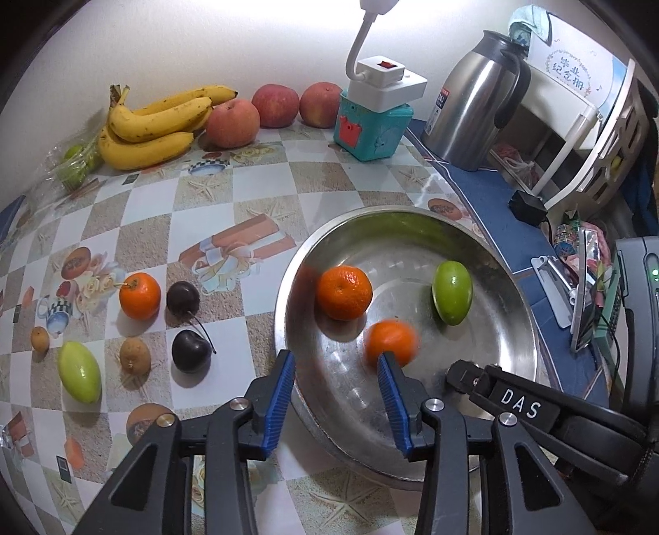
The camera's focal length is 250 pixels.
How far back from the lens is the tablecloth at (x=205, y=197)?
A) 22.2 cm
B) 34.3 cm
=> A
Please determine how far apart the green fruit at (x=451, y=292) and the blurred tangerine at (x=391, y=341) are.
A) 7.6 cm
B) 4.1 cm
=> A
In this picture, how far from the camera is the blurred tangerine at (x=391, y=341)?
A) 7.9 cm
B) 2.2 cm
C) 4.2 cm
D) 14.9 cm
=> D
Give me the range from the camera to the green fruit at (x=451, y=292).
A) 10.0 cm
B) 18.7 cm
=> B
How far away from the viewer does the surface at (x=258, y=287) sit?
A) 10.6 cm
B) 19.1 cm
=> B
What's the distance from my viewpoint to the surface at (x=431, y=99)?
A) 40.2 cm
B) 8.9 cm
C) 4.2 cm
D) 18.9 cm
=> A
